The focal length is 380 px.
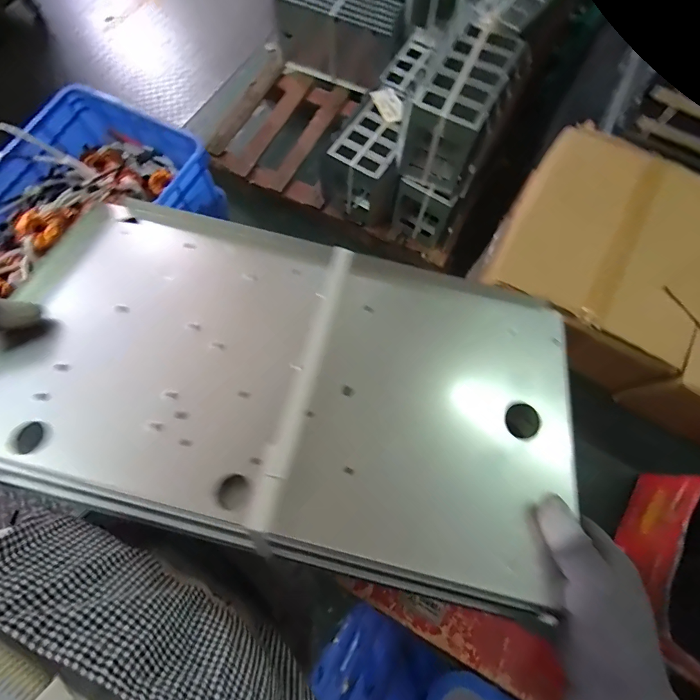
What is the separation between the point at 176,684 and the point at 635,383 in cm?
61.6

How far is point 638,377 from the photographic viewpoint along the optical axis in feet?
1.71

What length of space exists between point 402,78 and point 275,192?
64.6 centimetres

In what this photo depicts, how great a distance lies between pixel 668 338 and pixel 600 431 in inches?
6.98

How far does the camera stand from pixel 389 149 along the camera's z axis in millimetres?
1274

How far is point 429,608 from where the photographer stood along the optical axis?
1.634 feet

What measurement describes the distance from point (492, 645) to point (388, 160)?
1.28m

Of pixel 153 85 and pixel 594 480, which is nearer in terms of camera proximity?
pixel 594 480

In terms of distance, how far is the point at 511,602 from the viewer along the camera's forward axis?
268 millimetres

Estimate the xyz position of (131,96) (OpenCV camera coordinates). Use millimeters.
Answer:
(-1026, -1189, 1765)

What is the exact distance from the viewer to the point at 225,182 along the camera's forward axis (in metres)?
1.53

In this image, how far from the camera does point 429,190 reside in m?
1.25

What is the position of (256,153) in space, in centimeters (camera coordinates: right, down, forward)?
(-38.9, -81.7, 156.7)

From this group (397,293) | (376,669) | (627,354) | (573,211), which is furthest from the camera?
(376,669)

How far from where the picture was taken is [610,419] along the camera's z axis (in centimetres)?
58.4

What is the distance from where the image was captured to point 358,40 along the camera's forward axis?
170.2cm

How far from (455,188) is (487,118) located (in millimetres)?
242

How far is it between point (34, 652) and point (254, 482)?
0.14m

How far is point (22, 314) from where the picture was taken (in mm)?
310

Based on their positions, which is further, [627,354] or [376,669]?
[376,669]

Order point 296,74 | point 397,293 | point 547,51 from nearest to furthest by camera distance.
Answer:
point 397,293, point 547,51, point 296,74

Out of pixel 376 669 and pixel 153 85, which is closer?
pixel 376 669

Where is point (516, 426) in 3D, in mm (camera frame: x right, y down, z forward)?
(138, 64, 312)
